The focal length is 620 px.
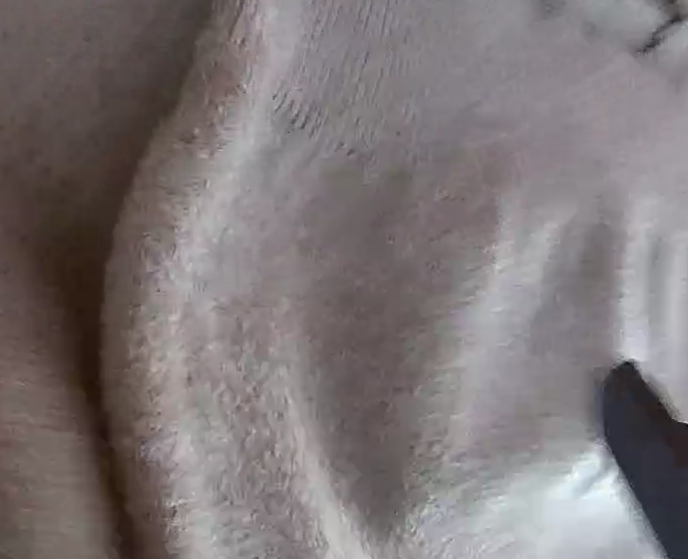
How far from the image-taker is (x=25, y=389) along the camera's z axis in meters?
0.095

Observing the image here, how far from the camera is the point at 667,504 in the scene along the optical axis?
8.1 centimetres

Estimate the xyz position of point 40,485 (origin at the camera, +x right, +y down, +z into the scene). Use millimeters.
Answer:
(-52, 37, 94)

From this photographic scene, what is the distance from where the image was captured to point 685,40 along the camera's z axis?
0.216m

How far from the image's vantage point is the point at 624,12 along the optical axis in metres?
0.196

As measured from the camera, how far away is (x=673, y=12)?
21.5 cm

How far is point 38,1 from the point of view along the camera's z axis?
0.102m

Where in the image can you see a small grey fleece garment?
[355, 229]

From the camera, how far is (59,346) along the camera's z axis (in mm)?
102

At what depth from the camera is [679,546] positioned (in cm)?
7.5
